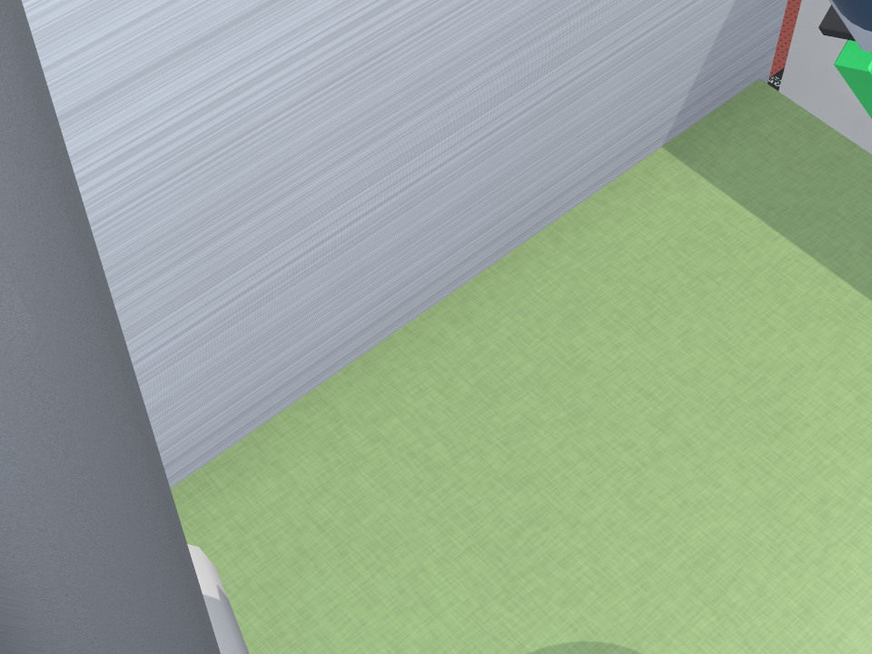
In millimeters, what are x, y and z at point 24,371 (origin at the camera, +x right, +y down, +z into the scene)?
(-100, 11, 366)

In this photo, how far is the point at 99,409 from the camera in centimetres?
40.2

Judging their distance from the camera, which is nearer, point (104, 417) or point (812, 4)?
point (104, 417)

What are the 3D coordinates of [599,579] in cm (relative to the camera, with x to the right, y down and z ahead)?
(8.9, 13.8, 82.0)

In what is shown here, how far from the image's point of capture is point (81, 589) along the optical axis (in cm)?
44.5

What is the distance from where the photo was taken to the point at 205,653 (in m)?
0.545

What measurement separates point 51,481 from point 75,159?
266 millimetres

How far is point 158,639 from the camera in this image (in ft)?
1.628

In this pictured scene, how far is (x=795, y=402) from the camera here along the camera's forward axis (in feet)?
2.927

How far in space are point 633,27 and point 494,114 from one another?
11.3 cm

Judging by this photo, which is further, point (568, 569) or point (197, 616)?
point (568, 569)

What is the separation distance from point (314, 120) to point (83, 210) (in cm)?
37.1

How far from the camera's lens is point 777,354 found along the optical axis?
0.914 m

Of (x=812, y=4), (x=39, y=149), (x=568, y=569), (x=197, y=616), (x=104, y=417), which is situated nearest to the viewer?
(x=39, y=149)

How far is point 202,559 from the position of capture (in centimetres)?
62.9

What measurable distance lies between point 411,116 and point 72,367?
1.431ft

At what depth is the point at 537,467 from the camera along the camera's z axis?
34.01 inches

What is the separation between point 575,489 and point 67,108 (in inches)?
14.87

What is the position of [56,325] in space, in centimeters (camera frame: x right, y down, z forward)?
(-9.2, 0.0, 36.6)

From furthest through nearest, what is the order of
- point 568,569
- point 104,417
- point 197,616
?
1. point 568,569
2. point 197,616
3. point 104,417

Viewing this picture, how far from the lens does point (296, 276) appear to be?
2.656 feet

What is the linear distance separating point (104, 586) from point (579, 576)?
413 mm

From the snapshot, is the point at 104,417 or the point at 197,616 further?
the point at 197,616
